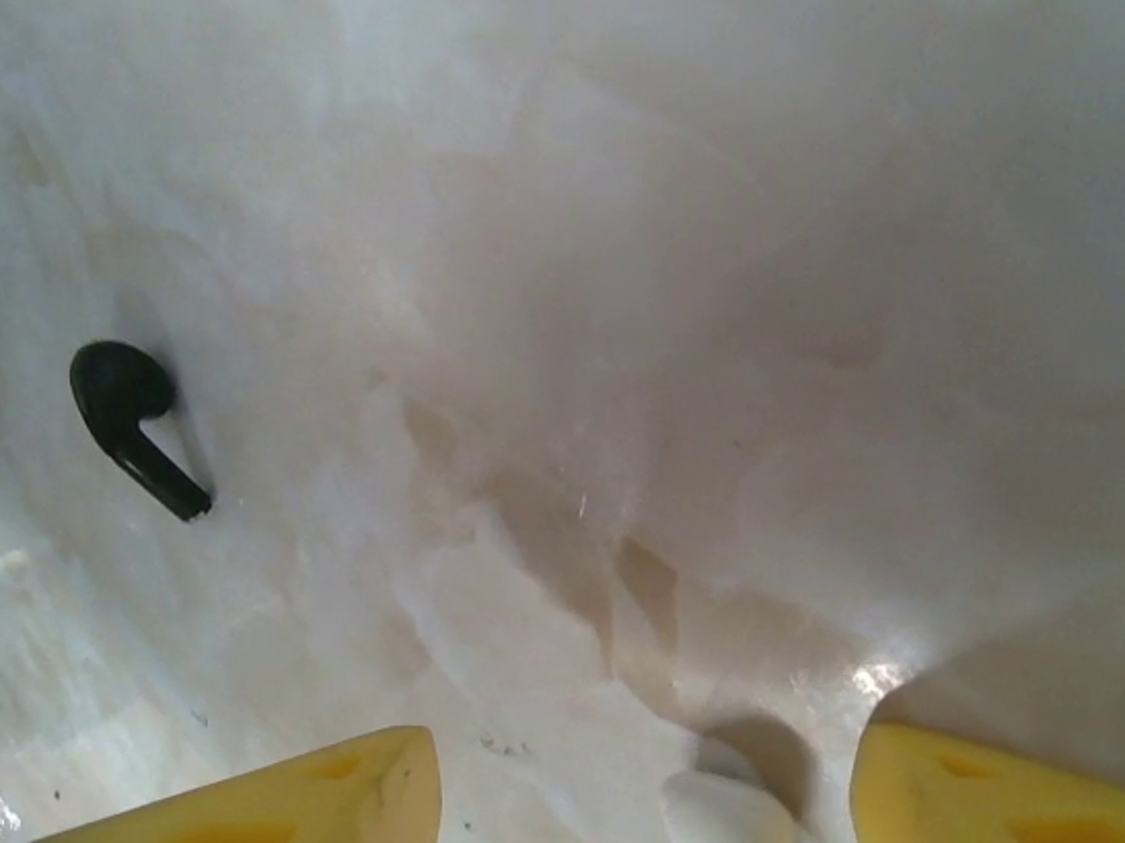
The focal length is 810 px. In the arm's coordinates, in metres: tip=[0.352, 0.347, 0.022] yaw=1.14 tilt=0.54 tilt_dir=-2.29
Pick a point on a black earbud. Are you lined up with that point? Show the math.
Black earbud: at (122, 389)
Going straight down, the gripper lands at: (694, 717)
Error right in the image ≈ -0.100 m
Error up in the image ≈ 0.034 m
Image right, in the arm's axes = (cos(yaw), sin(yaw)) = (cos(1.14), sin(1.14)) = (0.418, 0.909)
Image up, in the arm's axes = (-sin(yaw), cos(yaw)) = (-0.909, 0.418)
Move = error right × image right + error up × image up = -0.100 × (0.418, 0.909) + 0.034 × (-0.909, 0.418) = (-0.073, -0.077) m
Goal = tip + move = (0.352, 0.347) + (-0.073, -0.077) = (0.279, 0.270) m
Distance to move = √((-0.073)² + (-0.077)²) = 0.106 m
Lined up (within 0.02 m)? 0.106 ≥ 0.02, so no
